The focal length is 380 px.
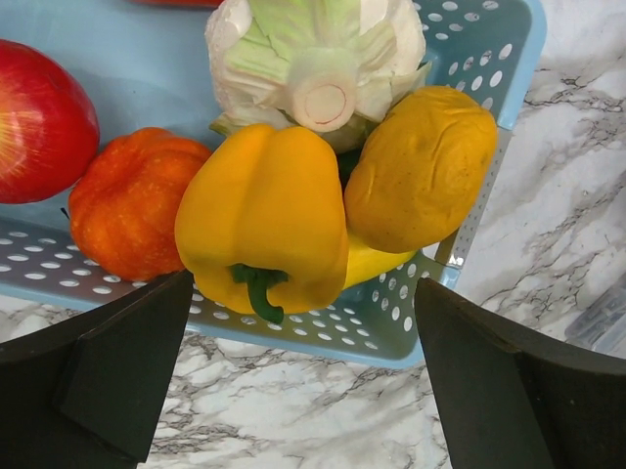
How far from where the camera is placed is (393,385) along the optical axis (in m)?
0.322

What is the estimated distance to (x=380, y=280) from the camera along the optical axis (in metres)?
0.273

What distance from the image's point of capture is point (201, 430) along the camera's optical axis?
0.962 ft

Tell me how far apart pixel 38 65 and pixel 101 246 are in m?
0.087

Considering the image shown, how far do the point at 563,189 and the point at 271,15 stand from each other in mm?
280

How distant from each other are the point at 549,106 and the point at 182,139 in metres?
0.277

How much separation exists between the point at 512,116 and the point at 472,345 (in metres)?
0.155

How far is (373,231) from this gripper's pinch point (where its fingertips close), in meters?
0.058

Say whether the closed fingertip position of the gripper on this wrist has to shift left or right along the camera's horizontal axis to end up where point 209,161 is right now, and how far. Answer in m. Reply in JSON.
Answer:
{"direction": "left", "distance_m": 0.039}

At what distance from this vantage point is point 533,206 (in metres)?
0.314

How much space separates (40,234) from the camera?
22.6 cm

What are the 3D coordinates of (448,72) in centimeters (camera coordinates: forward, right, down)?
(25.7, 9.0, -11.3)

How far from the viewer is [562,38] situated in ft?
0.945

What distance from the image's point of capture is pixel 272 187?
0.149 m

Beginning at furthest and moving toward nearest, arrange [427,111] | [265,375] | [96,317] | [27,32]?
[265,375]
[27,32]
[427,111]
[96,317]

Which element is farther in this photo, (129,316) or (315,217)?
(315,217)

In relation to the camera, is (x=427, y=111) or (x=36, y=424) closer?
(x=36, y=424)

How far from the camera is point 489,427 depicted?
0.275 ft

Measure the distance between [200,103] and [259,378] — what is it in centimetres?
20.3

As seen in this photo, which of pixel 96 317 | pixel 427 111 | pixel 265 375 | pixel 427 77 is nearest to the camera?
pixel 96 317

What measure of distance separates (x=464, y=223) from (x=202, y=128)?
0.560 ft

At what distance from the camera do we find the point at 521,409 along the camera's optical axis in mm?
71

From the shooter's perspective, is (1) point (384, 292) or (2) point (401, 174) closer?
(2) point (401, 174)

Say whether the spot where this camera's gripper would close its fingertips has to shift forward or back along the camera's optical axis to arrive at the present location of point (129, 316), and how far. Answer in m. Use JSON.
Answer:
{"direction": "back", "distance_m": 0.049}

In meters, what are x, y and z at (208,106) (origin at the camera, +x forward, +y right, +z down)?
(0.246, -0.069, -0.086)

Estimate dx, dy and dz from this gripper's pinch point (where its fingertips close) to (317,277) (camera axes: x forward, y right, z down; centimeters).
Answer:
(0.6, 0.7, -0.3)

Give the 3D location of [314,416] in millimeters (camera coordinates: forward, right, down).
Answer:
(312, -1, 145)
